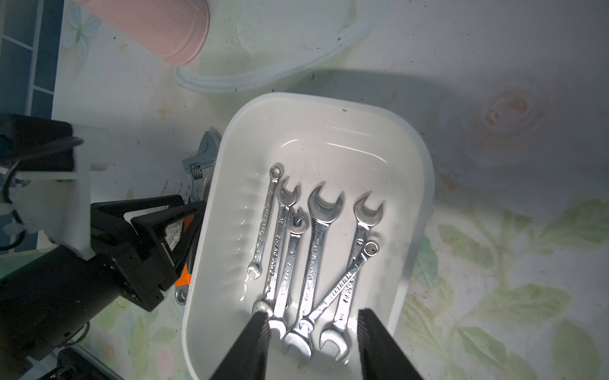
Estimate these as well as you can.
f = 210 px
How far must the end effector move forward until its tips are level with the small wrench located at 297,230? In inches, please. 4.9
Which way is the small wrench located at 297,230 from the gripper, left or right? left
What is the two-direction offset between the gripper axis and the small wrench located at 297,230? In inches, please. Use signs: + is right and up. (-0.5, -1.7)
